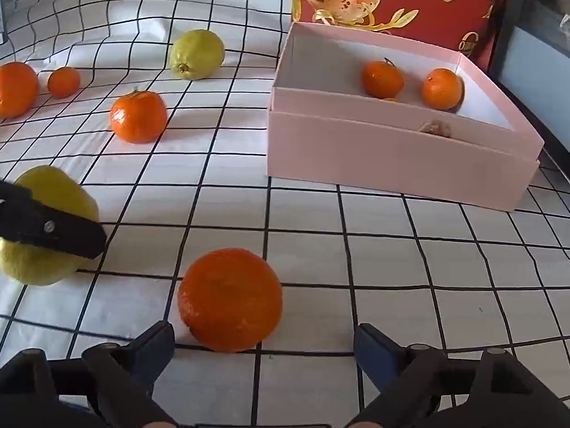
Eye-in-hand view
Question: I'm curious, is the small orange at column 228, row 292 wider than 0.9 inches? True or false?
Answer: True.

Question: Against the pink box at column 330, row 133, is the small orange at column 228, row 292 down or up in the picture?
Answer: down

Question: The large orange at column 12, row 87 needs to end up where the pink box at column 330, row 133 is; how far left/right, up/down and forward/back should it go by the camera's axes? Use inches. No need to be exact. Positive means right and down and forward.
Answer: (+13, +4, -3)

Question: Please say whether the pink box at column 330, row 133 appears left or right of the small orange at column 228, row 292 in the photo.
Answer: right

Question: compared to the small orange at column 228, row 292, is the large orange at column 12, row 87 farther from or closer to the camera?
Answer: farther

